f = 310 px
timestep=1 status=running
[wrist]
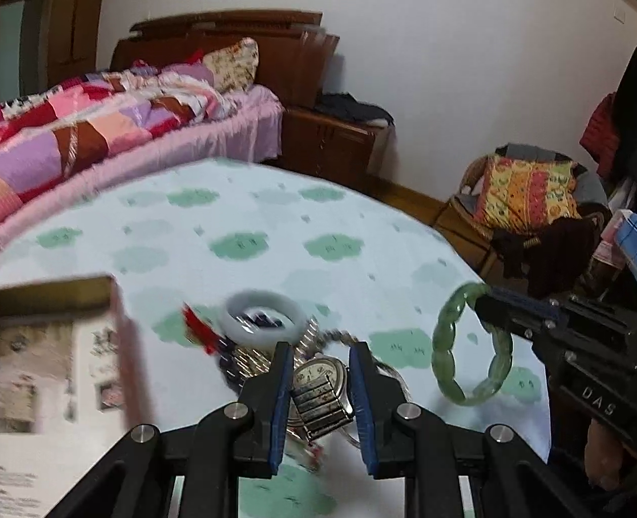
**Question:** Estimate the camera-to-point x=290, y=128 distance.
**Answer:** I'd estimate 1.58 meters.

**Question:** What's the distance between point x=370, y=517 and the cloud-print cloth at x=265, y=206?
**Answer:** I get 0.36 meters.

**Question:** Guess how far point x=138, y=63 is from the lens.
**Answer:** It's roughly 1.72 meters from the lens.

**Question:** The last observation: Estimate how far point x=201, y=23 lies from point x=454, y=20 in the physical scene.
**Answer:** approx 1.66 meters

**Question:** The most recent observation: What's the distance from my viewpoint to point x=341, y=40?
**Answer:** Estimated at 1.55 meters.

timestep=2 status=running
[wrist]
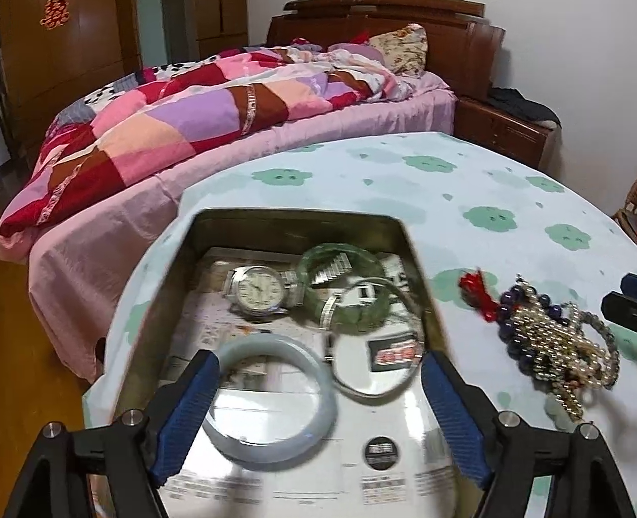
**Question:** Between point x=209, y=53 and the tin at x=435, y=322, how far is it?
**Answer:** The distance is about 3.48 meters.

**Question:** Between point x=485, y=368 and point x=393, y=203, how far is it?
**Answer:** 0.19 meters or so.

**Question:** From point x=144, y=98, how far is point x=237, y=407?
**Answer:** Straight line: 1.06 meters.

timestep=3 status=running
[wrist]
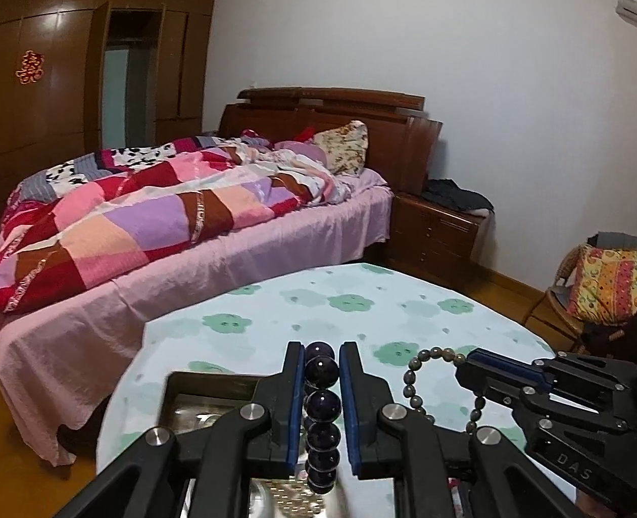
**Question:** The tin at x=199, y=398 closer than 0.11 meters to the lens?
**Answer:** No.

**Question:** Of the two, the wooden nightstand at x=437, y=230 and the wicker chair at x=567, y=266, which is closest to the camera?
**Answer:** It looks like the wicker chair is nearer.

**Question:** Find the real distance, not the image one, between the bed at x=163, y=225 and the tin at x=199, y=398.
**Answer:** roughly 0.70 meters

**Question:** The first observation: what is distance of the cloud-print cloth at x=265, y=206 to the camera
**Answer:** The depth is 0.40 meters.

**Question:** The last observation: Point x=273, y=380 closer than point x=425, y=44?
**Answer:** Yes.

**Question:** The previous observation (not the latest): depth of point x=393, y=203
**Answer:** Its depth is about 0.30 meters.

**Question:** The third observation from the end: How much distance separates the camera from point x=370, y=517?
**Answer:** 0.14 meters.

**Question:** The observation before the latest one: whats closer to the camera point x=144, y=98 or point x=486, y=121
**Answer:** I'd say point x=144, y=98.

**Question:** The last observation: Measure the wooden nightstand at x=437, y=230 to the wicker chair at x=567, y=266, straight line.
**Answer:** Somewhere around 0.74 meters.

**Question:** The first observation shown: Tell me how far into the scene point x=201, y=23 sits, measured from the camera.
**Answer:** It's 1.61 meters away.

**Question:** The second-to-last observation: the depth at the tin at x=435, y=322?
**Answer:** It's 0.16 meters away.

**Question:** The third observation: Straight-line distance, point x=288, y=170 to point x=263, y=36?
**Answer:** Approximately 1.94 meters.

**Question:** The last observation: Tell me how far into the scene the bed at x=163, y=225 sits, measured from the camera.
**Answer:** The depth is 0.84 meters.

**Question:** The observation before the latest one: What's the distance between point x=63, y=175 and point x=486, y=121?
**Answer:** roughly 1.73 meters

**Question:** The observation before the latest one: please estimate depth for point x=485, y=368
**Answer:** Its depth is about 0.17 meters.

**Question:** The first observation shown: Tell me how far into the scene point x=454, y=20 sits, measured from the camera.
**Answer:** Roughly 1.25 meters.

